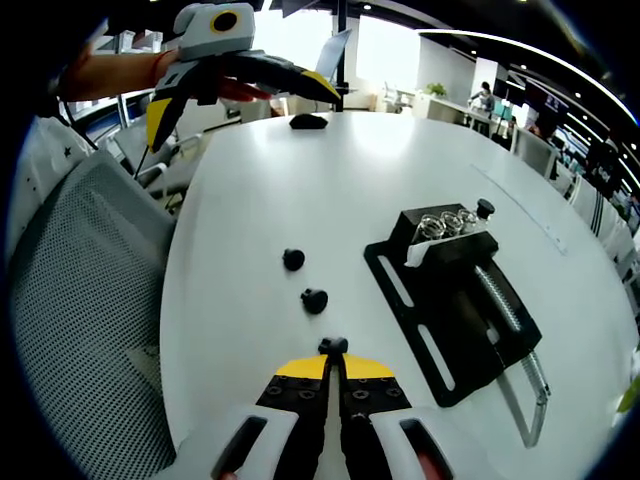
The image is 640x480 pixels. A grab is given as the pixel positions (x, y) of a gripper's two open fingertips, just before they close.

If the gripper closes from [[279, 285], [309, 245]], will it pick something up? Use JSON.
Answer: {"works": true}

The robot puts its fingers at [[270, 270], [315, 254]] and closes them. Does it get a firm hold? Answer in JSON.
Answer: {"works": true}

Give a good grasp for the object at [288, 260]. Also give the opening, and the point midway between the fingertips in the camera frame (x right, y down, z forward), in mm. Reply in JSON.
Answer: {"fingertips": [[271, 267], [316, 259]], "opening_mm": 39, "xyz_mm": [-30, 6, 178]}

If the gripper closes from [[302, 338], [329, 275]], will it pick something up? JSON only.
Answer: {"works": true}

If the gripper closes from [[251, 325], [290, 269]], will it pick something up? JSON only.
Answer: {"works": false, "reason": "misses"}

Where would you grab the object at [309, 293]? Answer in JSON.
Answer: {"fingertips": [[287, 305], [342, 301]]}

